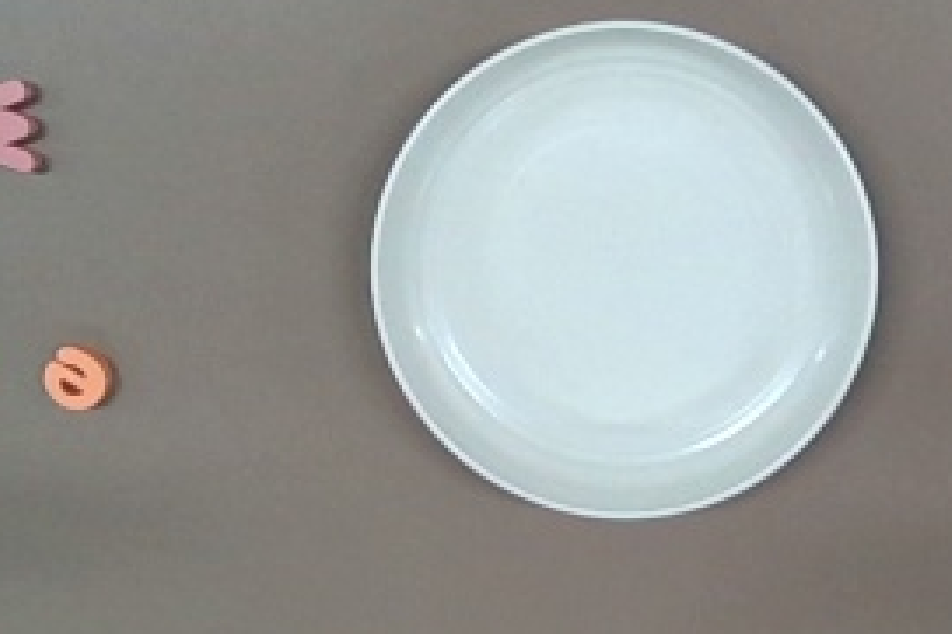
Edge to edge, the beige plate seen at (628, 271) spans 20.0 centimetres.
